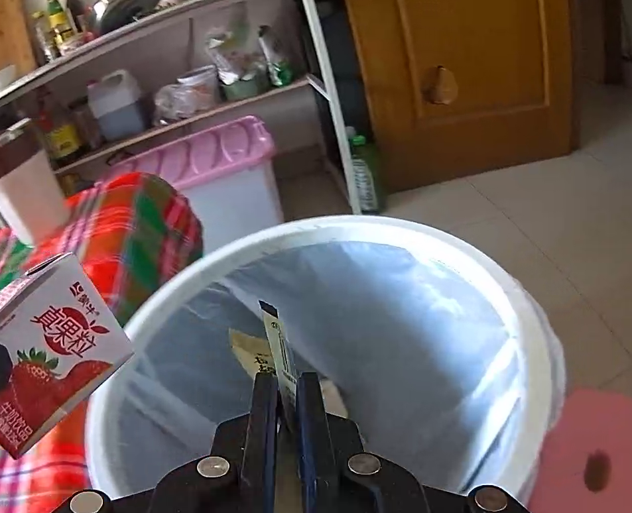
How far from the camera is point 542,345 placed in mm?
166

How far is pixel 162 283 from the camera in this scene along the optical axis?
0.39 metres

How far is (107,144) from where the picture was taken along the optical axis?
1.16 meters

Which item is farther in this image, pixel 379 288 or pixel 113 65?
pixel 113 65

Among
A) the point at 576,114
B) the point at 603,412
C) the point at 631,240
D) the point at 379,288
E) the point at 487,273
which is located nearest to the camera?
the point at 487,273

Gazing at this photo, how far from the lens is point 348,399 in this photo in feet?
1.05

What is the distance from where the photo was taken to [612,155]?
4.179ft

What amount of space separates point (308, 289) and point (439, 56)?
1031mm

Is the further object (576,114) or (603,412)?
(576,114)

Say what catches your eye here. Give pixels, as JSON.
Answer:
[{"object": "thin packet", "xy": [280, 350]}]

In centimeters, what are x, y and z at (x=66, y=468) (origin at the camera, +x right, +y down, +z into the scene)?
(-13.0, 11.1, 16.4)

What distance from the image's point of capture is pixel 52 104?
103.3 centimetres

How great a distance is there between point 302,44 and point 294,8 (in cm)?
13.4

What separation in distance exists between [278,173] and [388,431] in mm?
1255

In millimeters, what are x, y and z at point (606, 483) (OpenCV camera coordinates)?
(378, 273, 359)

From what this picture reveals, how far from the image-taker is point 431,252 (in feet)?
0.82

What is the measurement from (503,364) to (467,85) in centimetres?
114.0

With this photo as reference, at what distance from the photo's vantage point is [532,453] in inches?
5.07
